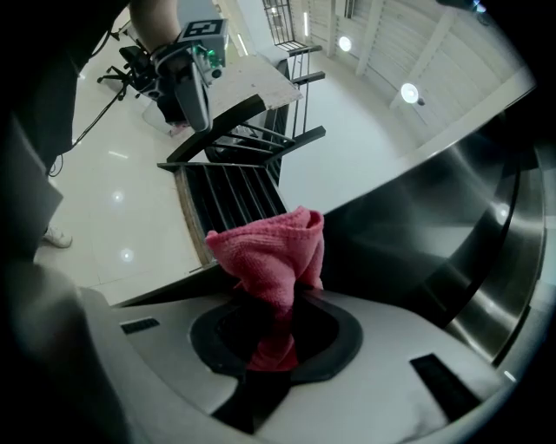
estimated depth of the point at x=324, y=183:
281 cm
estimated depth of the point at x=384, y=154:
255 cm
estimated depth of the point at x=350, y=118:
264 cm
